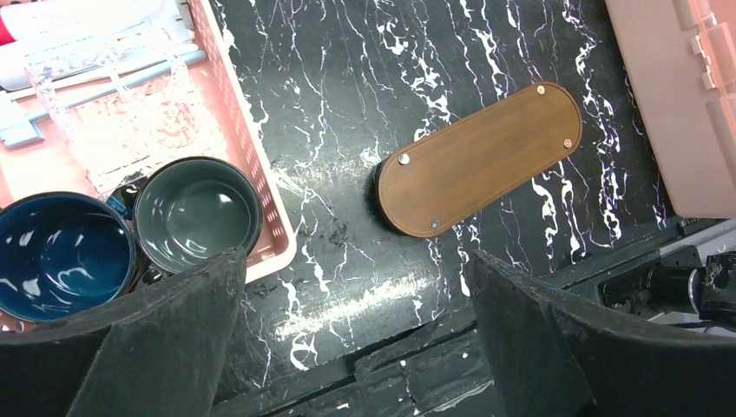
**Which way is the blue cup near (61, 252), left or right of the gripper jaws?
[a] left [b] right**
a

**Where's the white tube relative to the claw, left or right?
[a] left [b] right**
a

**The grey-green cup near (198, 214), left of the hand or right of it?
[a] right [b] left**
b

